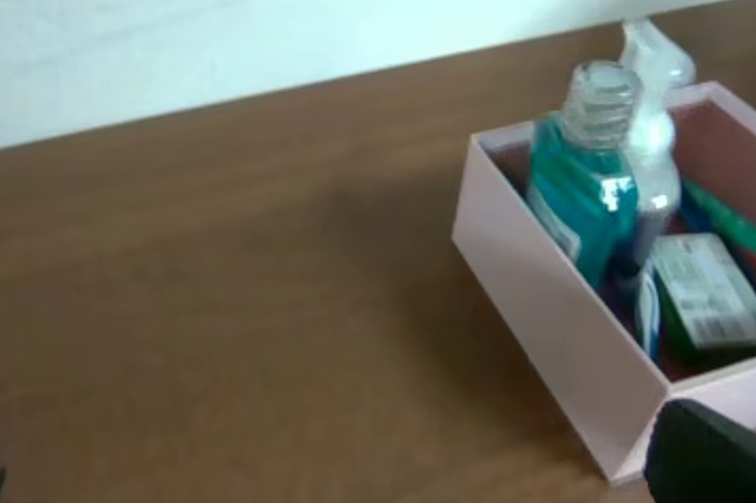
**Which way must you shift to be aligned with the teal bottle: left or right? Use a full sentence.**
With respect to the fingers, the teal bottle is located on the right.

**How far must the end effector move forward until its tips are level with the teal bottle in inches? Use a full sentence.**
The fingertips would come level with the teal bottle after a forward move of 9.8 inches.

